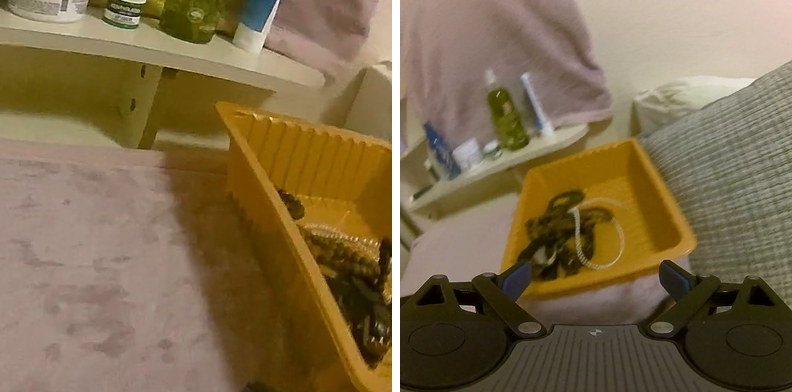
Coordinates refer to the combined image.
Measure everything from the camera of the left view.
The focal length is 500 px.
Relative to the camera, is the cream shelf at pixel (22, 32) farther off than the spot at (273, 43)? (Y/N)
N
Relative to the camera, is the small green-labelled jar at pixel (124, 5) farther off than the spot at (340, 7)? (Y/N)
N
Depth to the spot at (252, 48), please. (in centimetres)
about 43.8cm
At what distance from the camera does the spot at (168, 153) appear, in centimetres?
about 42.1cm
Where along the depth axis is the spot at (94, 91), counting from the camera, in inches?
about 18.2in
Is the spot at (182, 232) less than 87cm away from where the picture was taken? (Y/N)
Y
